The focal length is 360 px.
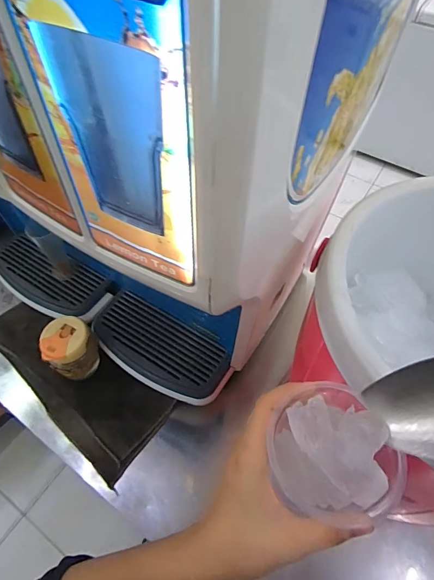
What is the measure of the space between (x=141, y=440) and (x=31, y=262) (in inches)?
16.34

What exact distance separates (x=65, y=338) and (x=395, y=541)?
59.5cm

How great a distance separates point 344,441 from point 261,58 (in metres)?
0.221

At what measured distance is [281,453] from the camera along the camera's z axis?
26.1cm

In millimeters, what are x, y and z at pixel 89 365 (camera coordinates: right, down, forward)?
(-224, 131, 629)

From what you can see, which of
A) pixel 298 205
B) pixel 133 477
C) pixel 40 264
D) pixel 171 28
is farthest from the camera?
pixel 40 264

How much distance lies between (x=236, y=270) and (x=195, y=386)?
0.362 meters

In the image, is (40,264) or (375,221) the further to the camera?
(40,264)

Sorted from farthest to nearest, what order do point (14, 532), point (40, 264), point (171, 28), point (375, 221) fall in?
point (14, 532)
point (40, 264)
point (375, 221)
point (171, 28)

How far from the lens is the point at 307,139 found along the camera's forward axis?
0.875ft

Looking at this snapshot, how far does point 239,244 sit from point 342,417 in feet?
0.452

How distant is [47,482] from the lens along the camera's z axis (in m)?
1.351

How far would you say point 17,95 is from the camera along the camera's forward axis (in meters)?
0.240

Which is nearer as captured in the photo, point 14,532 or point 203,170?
point 203,170

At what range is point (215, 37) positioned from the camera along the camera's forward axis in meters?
0.145

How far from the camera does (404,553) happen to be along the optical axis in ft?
1.794

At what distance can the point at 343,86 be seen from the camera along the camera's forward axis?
274 mm

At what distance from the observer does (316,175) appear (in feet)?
1.131

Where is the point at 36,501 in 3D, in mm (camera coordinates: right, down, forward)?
(-669, 780, 1342)

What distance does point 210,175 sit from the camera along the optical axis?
0.204m

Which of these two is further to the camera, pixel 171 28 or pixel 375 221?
pixel 375 221

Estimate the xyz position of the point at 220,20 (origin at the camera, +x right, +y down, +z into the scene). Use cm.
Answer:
(0.1, -10.6, 14.0)

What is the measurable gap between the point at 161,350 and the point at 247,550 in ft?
1.396
